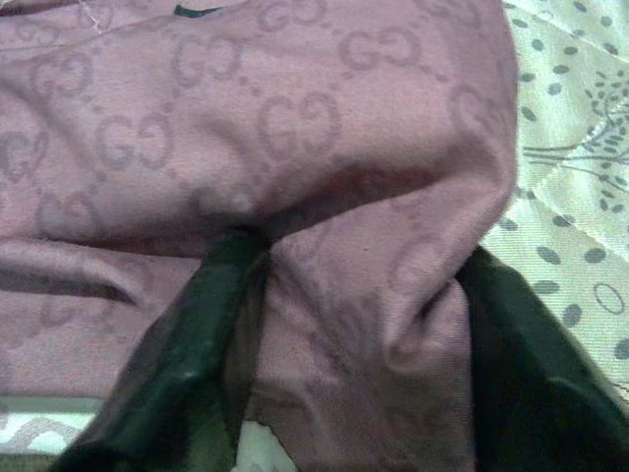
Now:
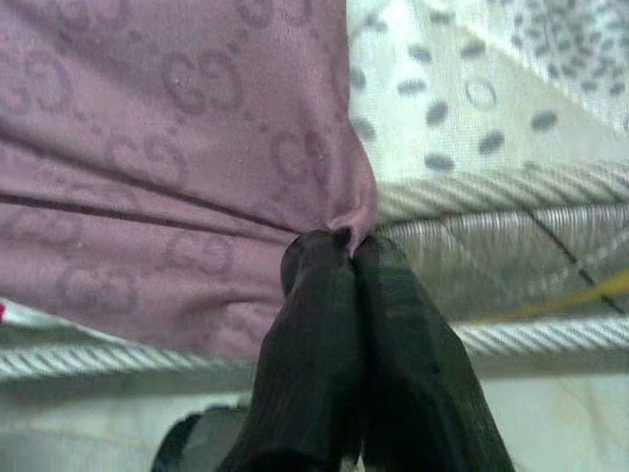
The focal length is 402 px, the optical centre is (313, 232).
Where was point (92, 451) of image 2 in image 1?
out of view
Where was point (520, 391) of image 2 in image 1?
out of view
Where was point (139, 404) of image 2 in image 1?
out of view
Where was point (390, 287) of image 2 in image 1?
on the gripper
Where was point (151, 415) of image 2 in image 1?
out of view
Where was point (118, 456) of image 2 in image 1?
out of view
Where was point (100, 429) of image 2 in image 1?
out of view
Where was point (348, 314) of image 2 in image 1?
on the gripper
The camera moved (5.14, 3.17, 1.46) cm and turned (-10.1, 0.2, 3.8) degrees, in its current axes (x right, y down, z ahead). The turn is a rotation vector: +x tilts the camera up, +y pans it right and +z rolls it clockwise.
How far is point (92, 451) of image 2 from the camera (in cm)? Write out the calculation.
Match in image 1: out of view, so can't triangulate
Depth ≈ 47.9 cm
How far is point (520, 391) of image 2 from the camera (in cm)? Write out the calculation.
Match in image 1: out of view, so can't triangulate
Depth ≈ 48.1 cm
